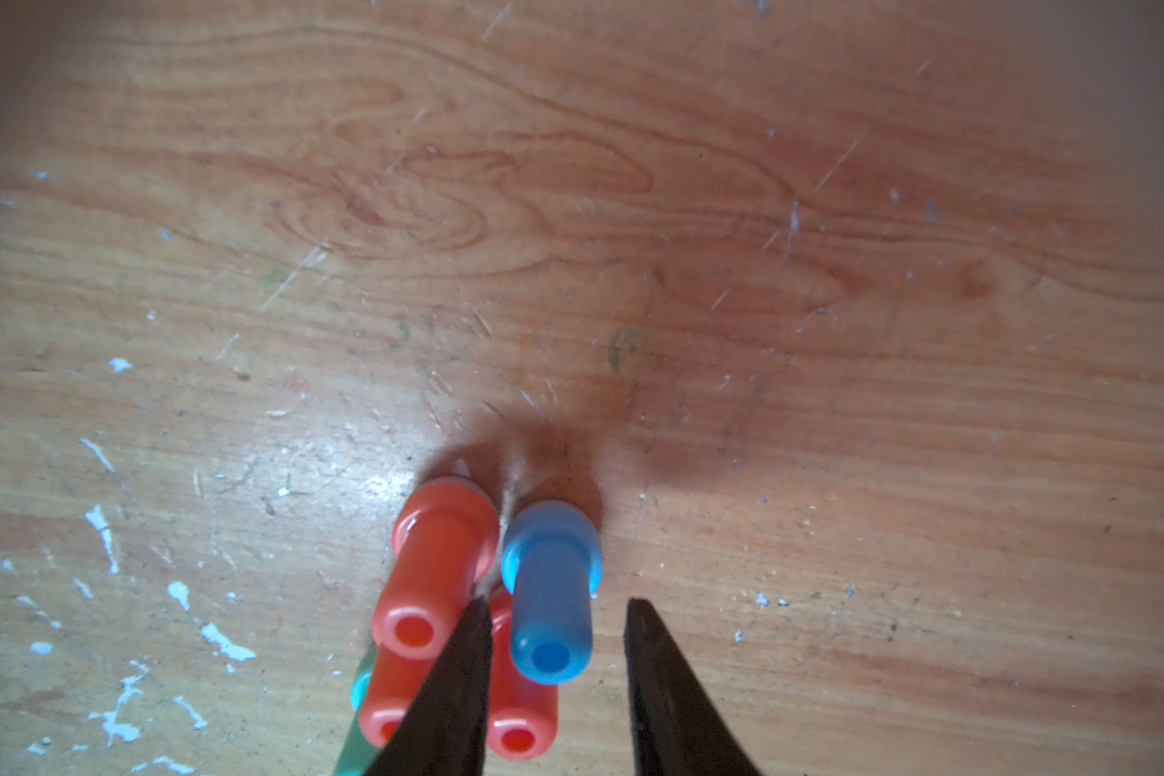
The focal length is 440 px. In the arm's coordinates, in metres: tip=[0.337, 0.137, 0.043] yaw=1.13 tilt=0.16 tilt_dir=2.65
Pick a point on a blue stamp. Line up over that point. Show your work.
Blue stamp: at (548, 592)
Spot straight below the gripper: (563, 628)
Gap right in the image ≈ -0.003 m
Gap up in the image ≈ 0.009 m
Image right, in the arm's axes = (cos(yaw), sin(yaw)) = (cos(1.13), sin(1.13)) = (0.427, 0.904)
Image up, in the arm's axes = (-sin(yaw), cos(yaw)) = (-0.904, 0.427)
Move = gap right × image right + gap up × image up = -0.003 × (0.427, 0.904) + 0.009 × (-0.904, 0.427) = (-0.009, 0.001) m
New position = tip + move = (0.337, 0.137) + (-0.009, 0.001) = (0.328, 0.138) m
Length of the move = √((-0.009)² + 0.001²) = 0.009 m
Lined up to begin with (within 0.02 m)? 0.009 < 0.02, so yes
